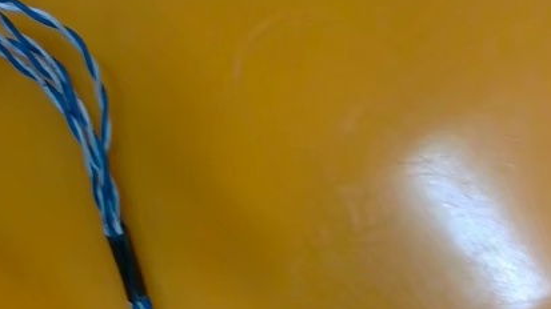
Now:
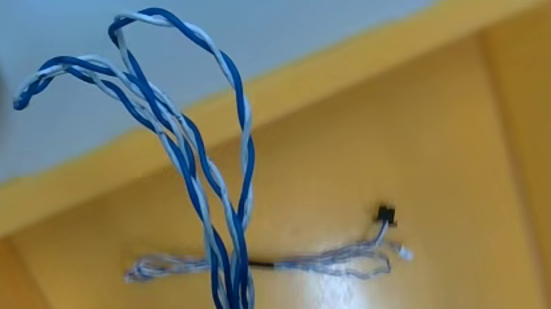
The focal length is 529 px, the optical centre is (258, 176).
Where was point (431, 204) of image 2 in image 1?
out of view
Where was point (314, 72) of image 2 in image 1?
out of view
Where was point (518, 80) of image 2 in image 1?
out of view
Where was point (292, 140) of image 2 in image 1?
out of view
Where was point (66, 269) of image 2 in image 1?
out of view
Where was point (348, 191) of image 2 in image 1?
out of view
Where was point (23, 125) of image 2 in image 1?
out of view
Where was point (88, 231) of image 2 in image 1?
out of view
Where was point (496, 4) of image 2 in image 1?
out of view
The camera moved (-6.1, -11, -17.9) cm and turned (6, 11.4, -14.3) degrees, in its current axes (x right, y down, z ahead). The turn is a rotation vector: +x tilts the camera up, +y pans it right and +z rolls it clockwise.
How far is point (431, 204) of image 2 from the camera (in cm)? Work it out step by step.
In image 1: out of view, so can't triangulate
Estimated depth: about 30.0 cm
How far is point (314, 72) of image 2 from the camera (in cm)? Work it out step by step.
In image 1: out of view, so can't triangulate
Estimated depth: about 20.2 cm
